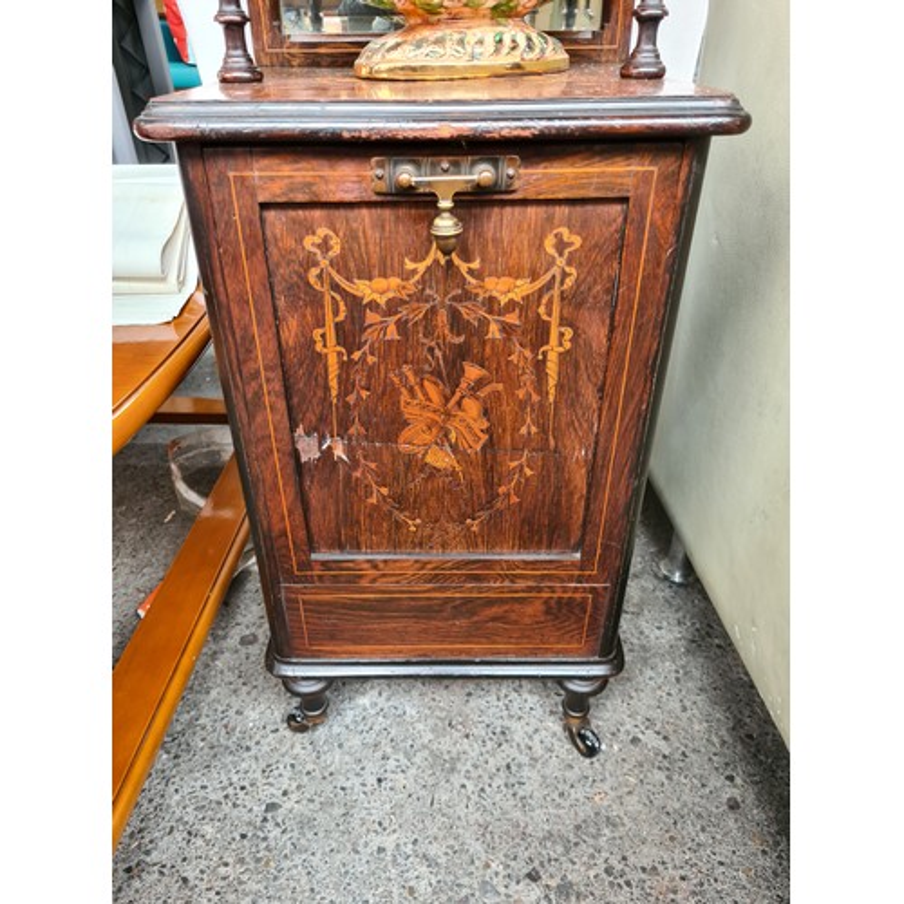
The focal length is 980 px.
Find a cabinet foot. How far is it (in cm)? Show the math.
Location: (581, 713)
Edge pixels: (579, 678), (584, 756)
Span in pixels = sqrt((584 - 579)**2 + (756 - 678)**2) = 78 px
Physical span ~ 9.2 cm
Depth = focal length * physical span / span in pixels = 980 * 9.2 / 78 = 115.6 cm
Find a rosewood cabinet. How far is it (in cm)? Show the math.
Location: (442, 353)
Edge pixels: (447, 82), (447, 673)
Span in pixels = 673 - 82 = 591 px
Physical span ~ 54.1 cm
Depth = focal length * physical span / span in pixels = 980 * 54.1 / 591 = 89.7 cm
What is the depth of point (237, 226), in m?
0.843
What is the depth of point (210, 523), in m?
1.338
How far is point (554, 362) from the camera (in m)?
0.911
